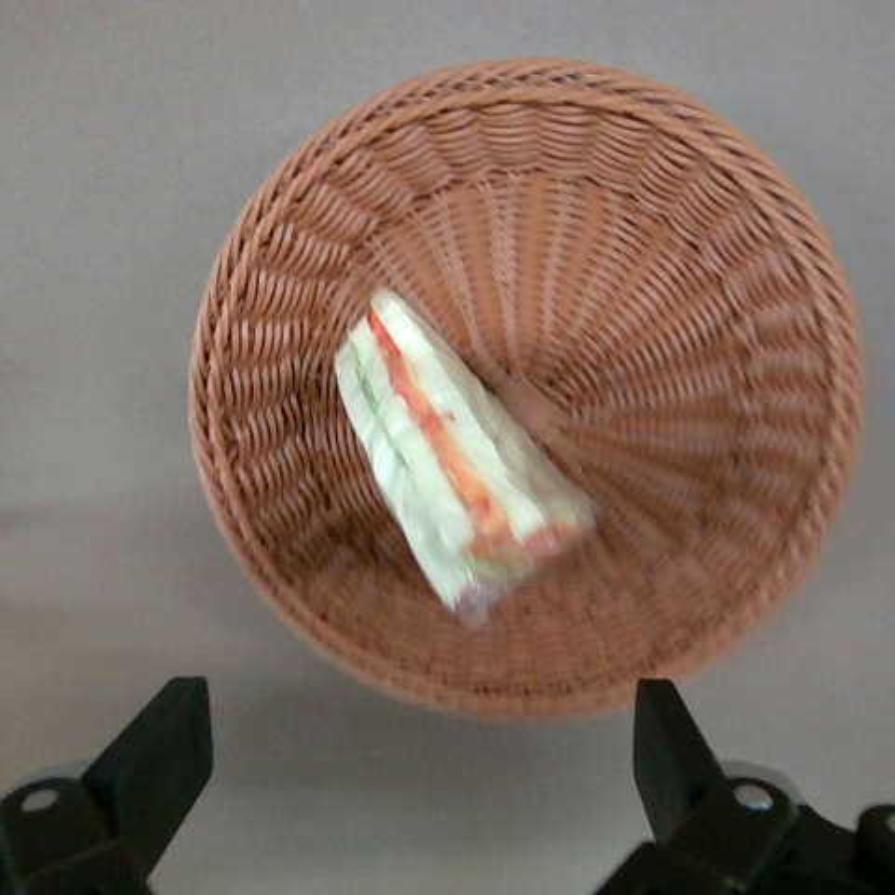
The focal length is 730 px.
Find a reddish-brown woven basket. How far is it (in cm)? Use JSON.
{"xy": [728, 401], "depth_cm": 35.0}
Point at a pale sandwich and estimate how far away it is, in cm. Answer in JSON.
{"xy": [455, 457], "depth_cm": 27.0}
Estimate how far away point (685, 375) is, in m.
0.350
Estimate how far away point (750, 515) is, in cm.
34.3
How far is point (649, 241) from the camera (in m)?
0.333
